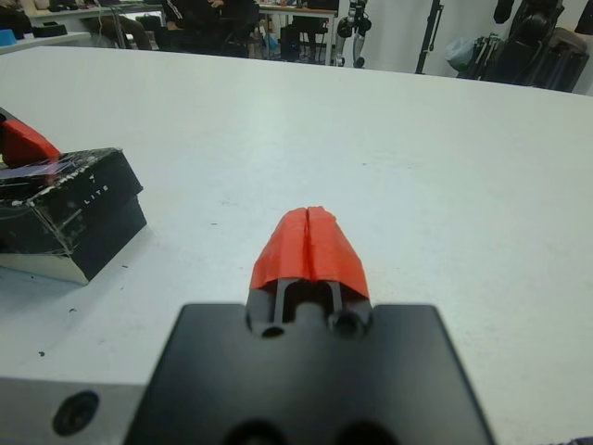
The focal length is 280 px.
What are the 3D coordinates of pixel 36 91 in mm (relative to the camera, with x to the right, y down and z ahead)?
(-361, -200, 357)

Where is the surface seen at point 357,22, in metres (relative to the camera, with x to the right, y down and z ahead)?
(0.472, -1.991, 2.513)

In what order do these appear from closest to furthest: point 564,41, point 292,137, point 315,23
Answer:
1. point 292,137
2. point 564,41
3. point 315,23

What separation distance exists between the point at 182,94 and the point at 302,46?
372.5 centimetres

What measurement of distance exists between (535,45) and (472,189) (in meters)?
2.22

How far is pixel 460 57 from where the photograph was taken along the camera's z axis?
2591 millimetres

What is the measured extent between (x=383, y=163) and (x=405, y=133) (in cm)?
9.2

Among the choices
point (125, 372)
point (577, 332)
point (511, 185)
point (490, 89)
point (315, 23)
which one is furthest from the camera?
point (315, 23)

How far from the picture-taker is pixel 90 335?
0.354ft

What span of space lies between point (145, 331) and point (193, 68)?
1.828 feet

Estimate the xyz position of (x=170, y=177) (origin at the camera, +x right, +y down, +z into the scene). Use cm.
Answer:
(-10.0, -4.6, 20.4)

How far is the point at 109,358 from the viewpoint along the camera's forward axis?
10.1cm

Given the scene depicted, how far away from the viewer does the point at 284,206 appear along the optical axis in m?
0.18

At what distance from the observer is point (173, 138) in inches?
10.21

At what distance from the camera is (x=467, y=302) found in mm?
131

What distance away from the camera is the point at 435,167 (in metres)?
0.24

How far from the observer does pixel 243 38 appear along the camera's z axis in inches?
95.17

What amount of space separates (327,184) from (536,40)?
7.471ft

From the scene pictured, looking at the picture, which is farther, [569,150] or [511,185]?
[569,150]

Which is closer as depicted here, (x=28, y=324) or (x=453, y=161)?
(x=28, y=324)

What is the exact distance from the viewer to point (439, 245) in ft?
0.53

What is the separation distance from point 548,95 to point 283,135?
564 mm

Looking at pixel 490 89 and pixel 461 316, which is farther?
pixel 490 89
